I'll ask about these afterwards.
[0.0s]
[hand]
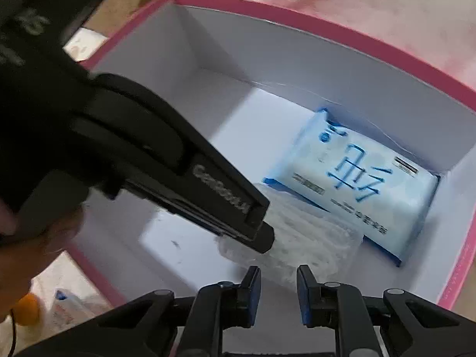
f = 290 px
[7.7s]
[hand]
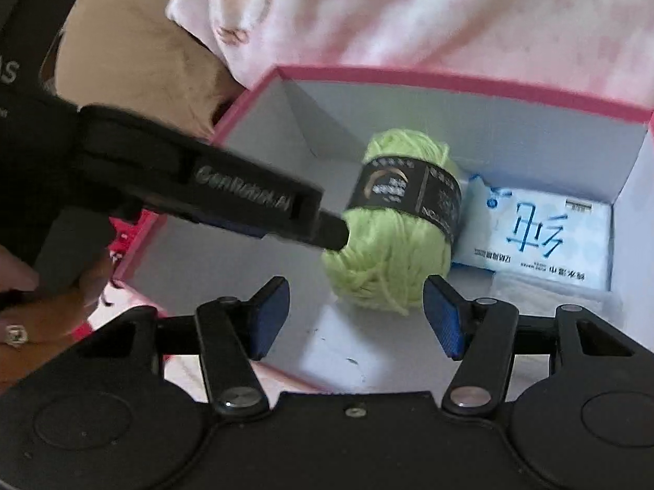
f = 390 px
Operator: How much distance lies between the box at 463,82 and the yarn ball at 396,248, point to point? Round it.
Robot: About 11 centimeters.
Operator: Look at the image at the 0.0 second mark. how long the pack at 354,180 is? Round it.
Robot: About 11 centimeters.
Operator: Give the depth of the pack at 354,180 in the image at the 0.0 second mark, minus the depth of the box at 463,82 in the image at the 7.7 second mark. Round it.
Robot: -3 centimeters.
